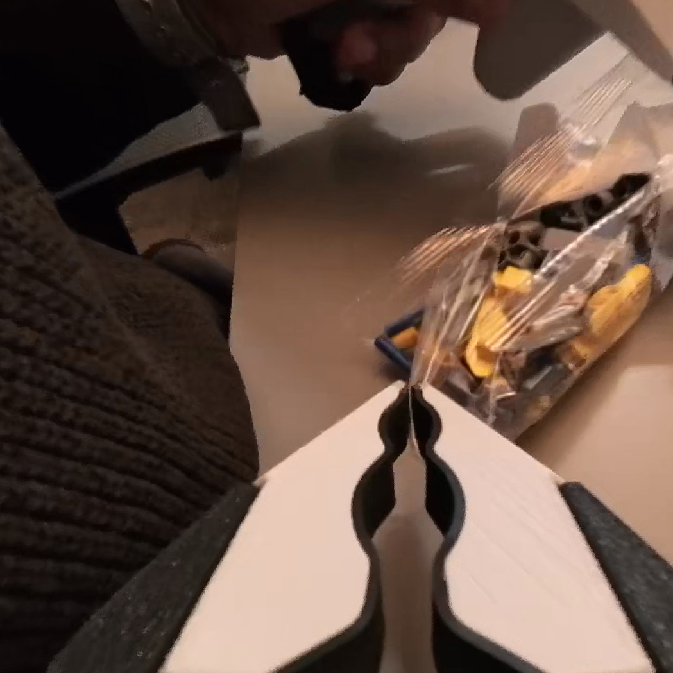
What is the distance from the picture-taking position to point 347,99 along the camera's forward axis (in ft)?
0.845

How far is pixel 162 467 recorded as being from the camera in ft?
0.465

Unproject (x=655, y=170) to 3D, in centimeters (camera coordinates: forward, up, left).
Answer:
(17.1, 5.4, -10.7)

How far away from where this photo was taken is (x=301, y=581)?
0.073 metres

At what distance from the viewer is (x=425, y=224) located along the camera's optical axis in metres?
0.239

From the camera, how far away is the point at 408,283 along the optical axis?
222 millimetres

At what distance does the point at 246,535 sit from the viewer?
8.4 centimetres

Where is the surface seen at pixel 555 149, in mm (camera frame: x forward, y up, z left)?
(201, 67, -84)

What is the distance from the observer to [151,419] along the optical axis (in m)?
0.145

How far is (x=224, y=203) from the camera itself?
4.798 ft

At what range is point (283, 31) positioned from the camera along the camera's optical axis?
23.5 cm

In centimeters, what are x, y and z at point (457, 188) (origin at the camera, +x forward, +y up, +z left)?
(24.6, 6.4, -5.8)
